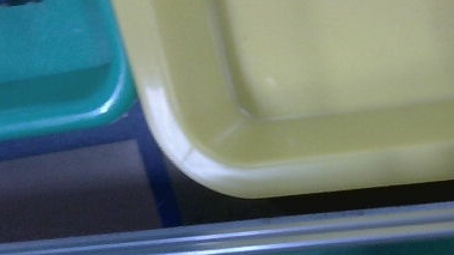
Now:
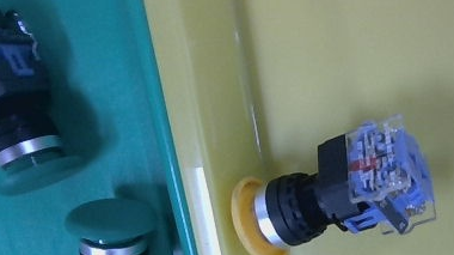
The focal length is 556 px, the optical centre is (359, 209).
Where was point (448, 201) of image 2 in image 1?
out of view
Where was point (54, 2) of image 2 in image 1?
out of view
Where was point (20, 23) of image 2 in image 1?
out of view
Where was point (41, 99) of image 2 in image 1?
out of view
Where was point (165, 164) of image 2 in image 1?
out of view
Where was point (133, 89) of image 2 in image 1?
out of view
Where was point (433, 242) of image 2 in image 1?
out of view
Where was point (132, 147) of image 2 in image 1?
out of view
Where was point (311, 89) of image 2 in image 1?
out of view
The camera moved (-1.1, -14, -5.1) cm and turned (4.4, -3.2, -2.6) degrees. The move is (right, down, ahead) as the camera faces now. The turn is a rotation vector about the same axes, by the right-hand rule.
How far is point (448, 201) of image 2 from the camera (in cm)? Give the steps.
Match in image 1: out of view, so can't triangulate
Depth ≈ 23.6 cm
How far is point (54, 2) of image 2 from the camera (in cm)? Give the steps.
Match in image 1: out of view, so can't triangulate
Depth ≈ 24.7 cm
